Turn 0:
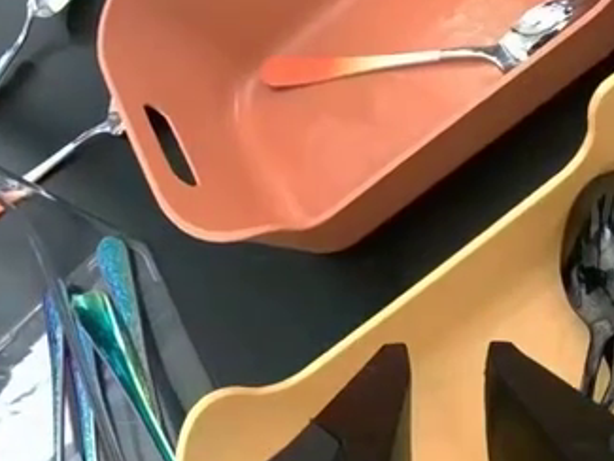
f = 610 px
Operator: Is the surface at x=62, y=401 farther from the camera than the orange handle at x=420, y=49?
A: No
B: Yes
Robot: B
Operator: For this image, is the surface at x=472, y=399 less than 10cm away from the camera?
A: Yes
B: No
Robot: B
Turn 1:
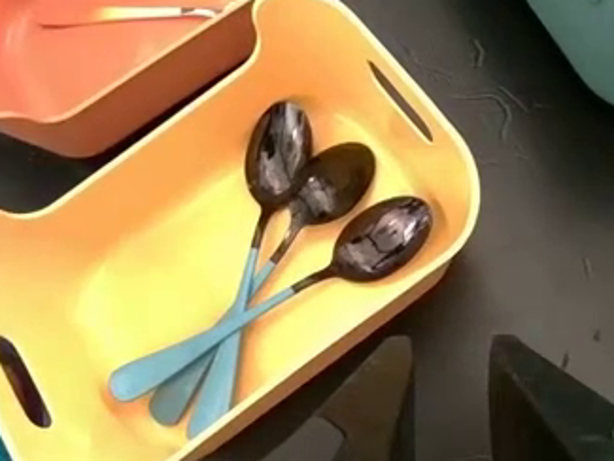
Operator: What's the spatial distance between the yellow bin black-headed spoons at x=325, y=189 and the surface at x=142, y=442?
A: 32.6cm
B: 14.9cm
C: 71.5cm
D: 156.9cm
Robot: B
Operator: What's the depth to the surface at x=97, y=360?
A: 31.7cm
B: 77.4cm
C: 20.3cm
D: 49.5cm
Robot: A
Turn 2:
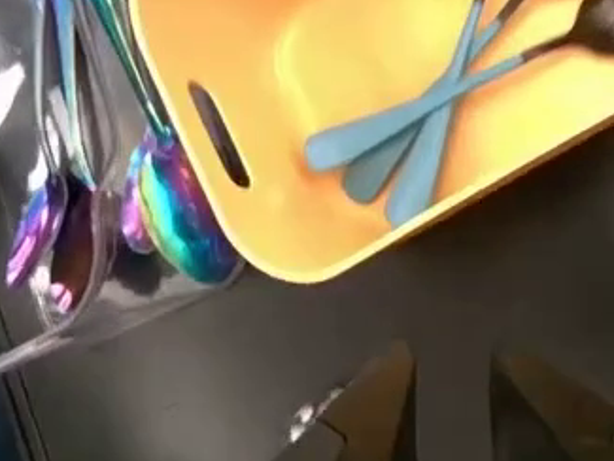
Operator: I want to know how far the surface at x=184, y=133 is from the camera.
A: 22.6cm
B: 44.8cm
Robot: A
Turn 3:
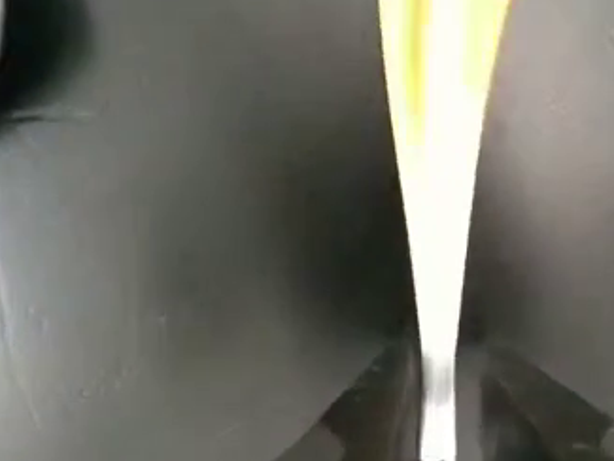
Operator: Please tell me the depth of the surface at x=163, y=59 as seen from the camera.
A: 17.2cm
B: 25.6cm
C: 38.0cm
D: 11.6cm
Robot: D
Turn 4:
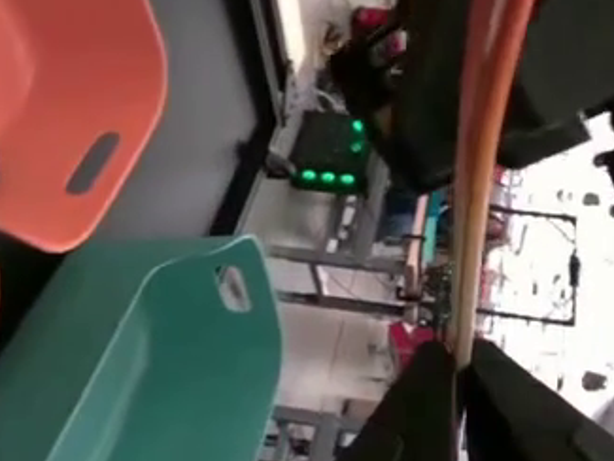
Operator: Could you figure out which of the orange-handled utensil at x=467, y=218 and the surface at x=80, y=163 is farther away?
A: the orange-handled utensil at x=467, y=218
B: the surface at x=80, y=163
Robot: B
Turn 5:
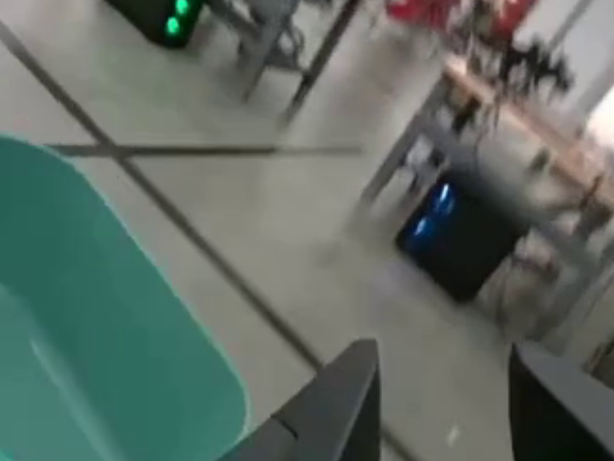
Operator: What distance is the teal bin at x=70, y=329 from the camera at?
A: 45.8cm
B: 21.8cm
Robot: A
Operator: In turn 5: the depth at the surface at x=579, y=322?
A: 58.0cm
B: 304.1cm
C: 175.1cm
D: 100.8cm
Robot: B
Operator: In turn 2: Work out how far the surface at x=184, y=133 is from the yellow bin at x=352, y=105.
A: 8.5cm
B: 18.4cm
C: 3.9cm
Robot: A
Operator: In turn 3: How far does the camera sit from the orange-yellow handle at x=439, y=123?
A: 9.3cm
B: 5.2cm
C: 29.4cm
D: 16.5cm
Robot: A
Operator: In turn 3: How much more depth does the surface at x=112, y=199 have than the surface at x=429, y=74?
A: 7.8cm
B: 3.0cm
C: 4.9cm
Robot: B
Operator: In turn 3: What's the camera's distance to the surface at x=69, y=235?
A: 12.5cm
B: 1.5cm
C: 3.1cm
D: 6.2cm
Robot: A
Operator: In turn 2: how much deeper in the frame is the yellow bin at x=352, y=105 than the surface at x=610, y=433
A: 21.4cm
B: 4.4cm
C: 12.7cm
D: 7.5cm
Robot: A
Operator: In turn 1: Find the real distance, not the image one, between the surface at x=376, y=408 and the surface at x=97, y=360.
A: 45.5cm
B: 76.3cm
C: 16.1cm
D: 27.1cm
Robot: D
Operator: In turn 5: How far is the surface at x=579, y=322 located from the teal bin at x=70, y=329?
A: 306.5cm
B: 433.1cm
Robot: A
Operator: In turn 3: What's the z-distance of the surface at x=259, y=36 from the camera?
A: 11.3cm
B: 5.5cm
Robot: A
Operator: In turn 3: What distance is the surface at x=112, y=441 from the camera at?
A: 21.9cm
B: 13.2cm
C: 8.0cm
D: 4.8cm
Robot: B
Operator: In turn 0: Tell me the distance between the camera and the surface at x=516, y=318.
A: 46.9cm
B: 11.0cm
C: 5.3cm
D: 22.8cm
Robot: D
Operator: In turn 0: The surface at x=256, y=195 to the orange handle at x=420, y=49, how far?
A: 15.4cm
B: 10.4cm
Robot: B
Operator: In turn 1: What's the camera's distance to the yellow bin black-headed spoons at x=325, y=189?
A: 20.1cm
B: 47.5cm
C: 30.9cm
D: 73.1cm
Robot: C
